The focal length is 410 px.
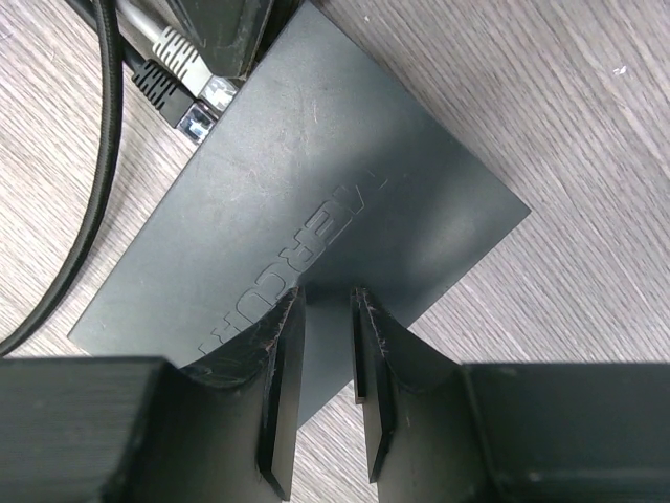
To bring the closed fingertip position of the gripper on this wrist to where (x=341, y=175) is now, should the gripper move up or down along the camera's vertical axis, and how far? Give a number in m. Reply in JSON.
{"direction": "up", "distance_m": 0.043}

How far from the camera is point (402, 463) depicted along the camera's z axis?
0.065 m

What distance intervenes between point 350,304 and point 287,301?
0.097ft

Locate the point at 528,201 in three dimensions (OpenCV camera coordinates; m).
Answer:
(0.076, -0.019, 0.161)

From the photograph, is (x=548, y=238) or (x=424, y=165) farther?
(x=548, y=238)

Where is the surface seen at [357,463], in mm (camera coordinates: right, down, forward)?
(11, 110, 210)

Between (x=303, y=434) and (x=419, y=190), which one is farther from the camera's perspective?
(x=303, y=434)

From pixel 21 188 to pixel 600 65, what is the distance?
23.4 cm

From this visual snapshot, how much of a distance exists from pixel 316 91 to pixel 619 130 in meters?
0.113

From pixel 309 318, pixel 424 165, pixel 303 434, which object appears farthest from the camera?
pixel 303 434

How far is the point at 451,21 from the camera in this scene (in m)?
0.142

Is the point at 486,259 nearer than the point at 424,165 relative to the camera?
No

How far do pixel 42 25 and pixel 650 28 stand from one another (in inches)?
8.58

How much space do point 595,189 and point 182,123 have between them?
15.6 cm

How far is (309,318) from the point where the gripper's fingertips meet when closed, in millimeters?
13

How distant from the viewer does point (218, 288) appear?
6.07 inches

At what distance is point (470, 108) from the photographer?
0.496ft

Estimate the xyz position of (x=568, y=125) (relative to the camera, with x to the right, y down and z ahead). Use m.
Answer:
(0.086, -0.047, 0.151)

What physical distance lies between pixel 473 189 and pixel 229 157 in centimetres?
8.2

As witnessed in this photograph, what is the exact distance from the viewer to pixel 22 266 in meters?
0.186

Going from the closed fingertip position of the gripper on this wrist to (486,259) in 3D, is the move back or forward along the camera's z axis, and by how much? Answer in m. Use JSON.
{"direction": "forward", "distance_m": 0.020}

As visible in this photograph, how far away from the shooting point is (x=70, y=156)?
6.60 inches

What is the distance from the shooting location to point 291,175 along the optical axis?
0.138 meters

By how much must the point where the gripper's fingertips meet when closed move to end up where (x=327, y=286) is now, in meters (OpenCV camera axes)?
(-0.001, -0.005, 0.002)

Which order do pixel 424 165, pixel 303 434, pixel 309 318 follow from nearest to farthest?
pixel 424 165
pixel 309 318
pixel 303 434

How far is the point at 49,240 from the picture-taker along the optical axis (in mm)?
181

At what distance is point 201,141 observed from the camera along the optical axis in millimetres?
142
